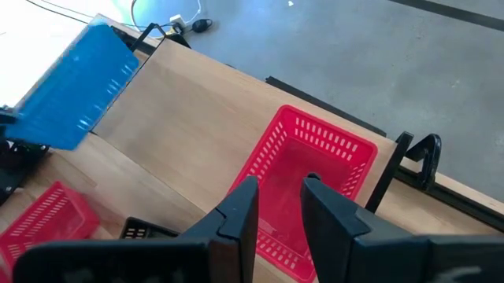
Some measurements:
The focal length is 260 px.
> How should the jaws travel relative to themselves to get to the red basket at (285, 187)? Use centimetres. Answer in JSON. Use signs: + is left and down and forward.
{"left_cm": -2.6, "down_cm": 10.7, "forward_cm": 18.0}
